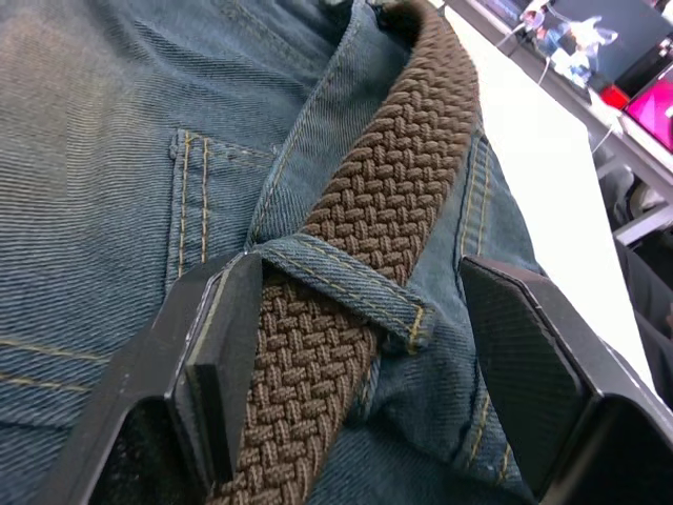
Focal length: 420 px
From the camera, how far is the belt at <394, 196>?
A: 38.8cm
B: 10.5cm
C: 20.2cm
Answer:
B
From the camera, how far is the point at <537, 105>?
A: 30.0cm
B: 50.0cm
Answer:
B
From the camera, how far is the point at <417, 83>?
A: 5.8cm
B: 12.1cm
Answer:
B
From the camera, how far is the point at <519, 257>?
A: 17.1cm
B: 35.1cm
Answer:
A
